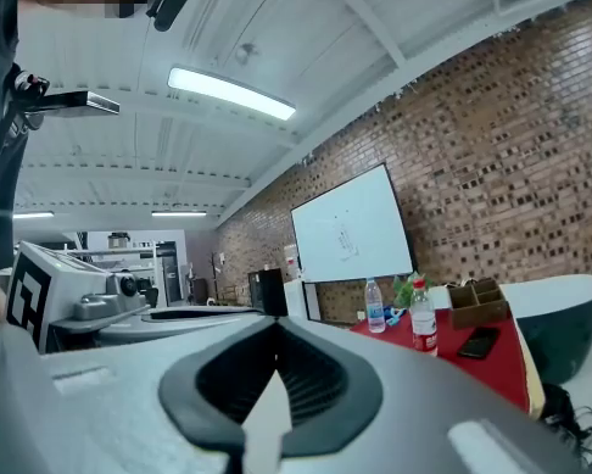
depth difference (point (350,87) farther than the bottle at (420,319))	5 ft
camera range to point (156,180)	8 ft
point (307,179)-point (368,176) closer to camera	point (368,176)
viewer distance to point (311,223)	7 ft
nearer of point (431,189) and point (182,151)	point (431,189)
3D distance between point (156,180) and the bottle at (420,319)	12 ft
